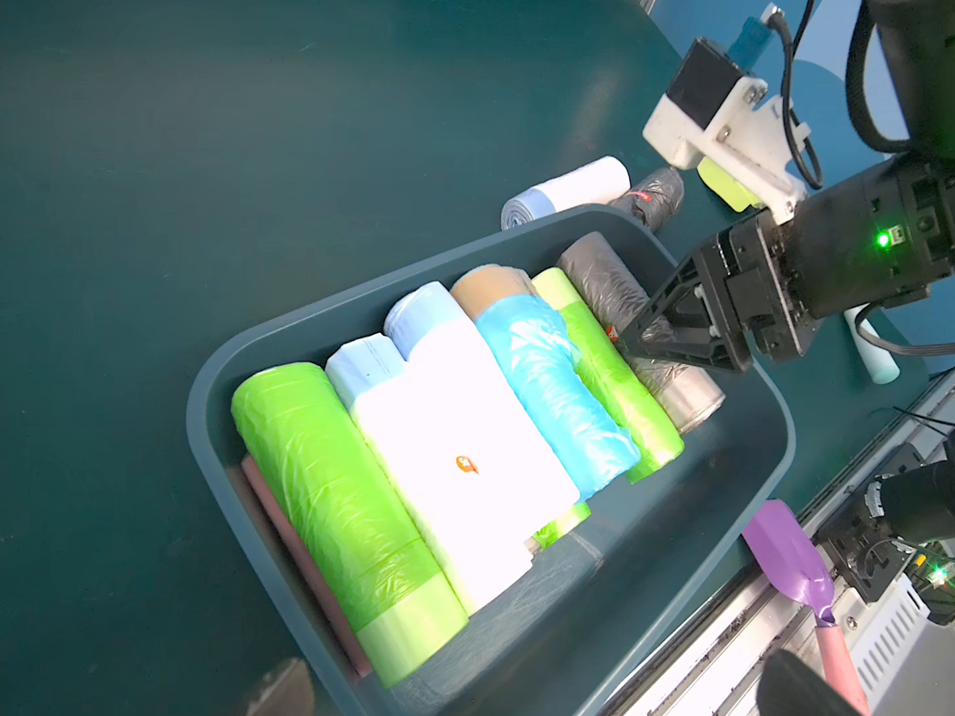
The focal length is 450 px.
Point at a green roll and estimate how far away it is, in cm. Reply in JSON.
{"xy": [328, 483], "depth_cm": 19.9}
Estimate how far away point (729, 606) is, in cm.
34.8
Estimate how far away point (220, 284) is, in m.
0.30
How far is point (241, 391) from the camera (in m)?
0.21
